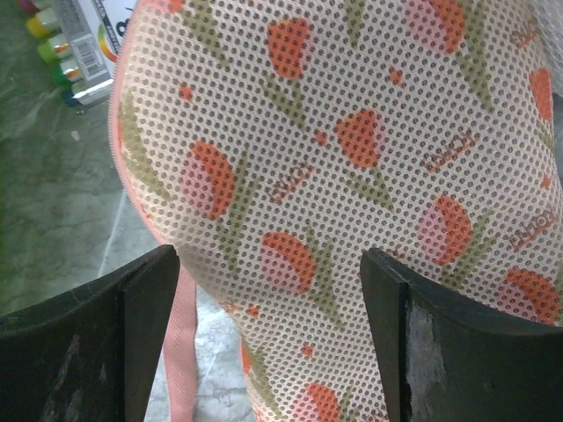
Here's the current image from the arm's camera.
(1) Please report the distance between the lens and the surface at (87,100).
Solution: Relative to the camera, the surface at (87,100) sits at a depth of 18.8 cm.
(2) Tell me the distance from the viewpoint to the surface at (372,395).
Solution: Looking through the camera, the surface at (372,395) is about 17.7 cm away.
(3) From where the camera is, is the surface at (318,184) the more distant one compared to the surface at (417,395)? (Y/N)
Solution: Y.
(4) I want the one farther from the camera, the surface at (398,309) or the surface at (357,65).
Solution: Looking at the surface at (398,309) and the surface at (357,65), the one further back is the surface at (357,65).
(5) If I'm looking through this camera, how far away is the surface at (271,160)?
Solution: The z-distance from the camera to the surface at (271,160) is 15.2 cm.
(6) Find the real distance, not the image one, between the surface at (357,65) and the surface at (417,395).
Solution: The real-world distance between the surface at (357,65) and the surface at (417,395) is approximately 11.4 cm.
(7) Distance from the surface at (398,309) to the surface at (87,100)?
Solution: The actual distance between the surface at (87,100) and the surface at (398,309) is close to 17.4 cm.
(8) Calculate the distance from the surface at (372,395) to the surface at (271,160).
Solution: A straight line from the surface at (372,395) to the surface at (271,160) would be 11.9 cm long.
